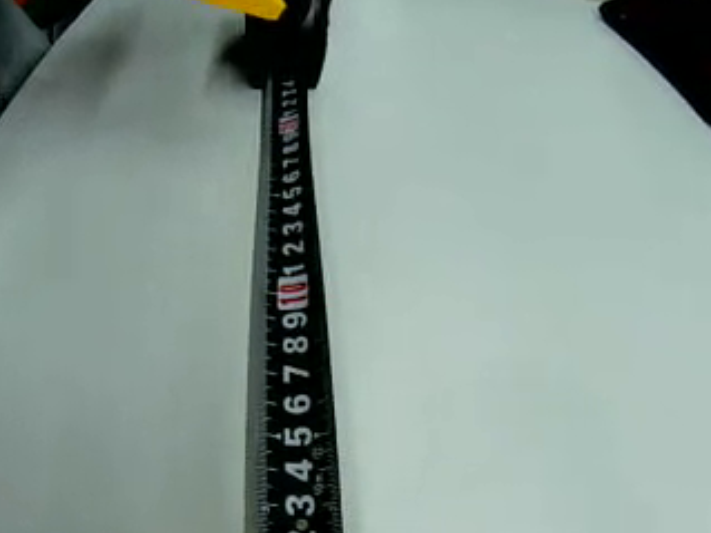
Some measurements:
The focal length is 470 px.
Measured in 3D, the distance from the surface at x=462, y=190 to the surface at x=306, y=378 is 12.5 centimetres.
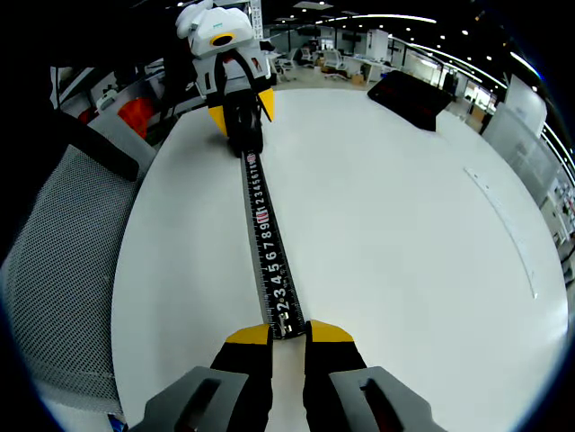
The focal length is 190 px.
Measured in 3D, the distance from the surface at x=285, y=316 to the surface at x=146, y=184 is 29.0 centimetres.
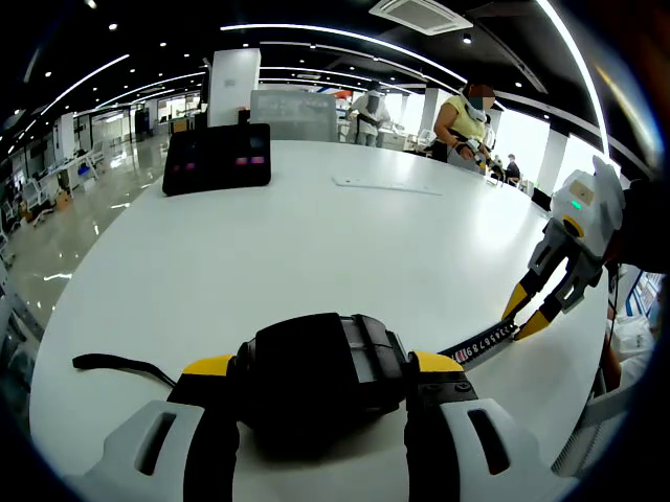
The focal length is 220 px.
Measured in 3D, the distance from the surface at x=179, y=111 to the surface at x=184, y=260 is 622.1 centimetres.
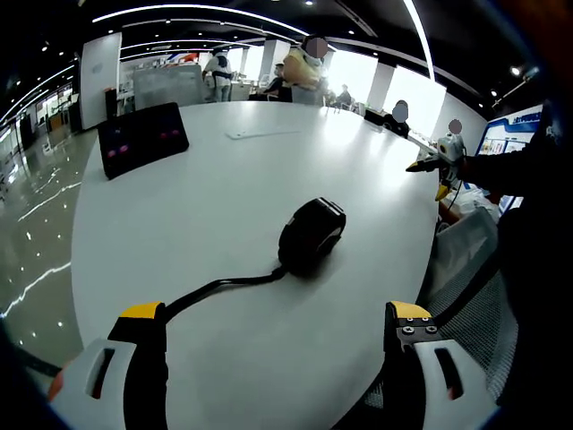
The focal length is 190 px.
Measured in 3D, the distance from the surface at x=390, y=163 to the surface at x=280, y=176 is 58.0 centimetres.
